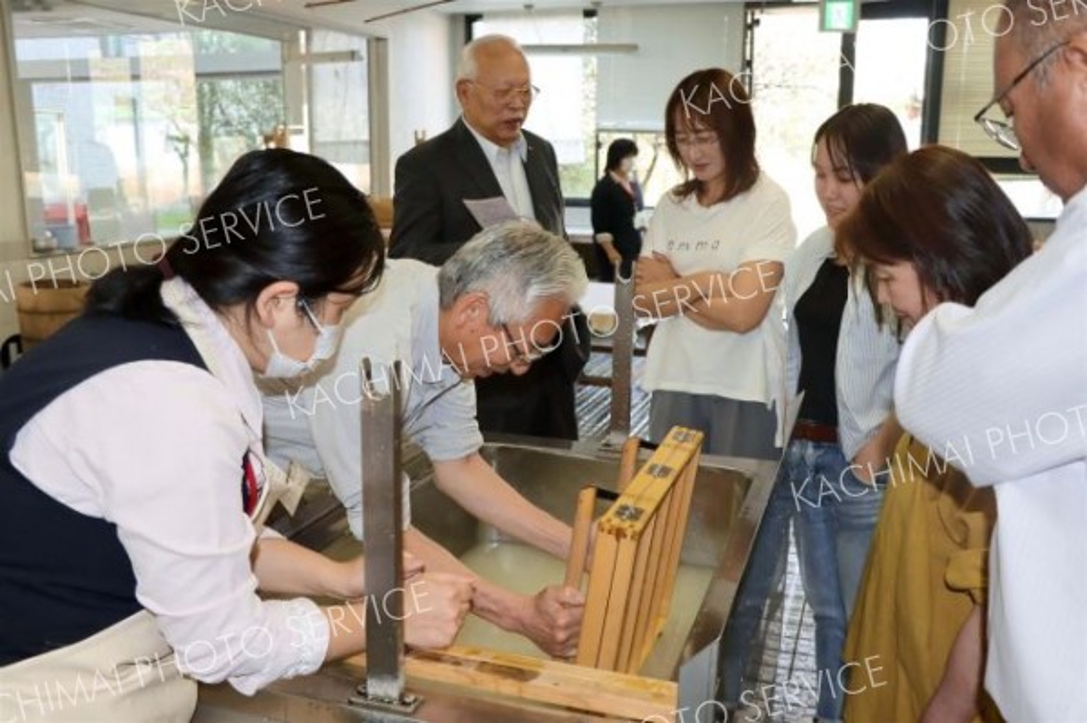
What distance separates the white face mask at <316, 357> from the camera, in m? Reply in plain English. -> Roughly 1.97 m from the viewpoint.
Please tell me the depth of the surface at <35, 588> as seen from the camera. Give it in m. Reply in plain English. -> Approximately 1.73 m.
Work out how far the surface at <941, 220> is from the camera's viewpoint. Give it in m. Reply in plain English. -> That's 2.27 m.
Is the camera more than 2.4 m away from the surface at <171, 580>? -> No
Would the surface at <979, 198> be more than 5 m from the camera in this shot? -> No
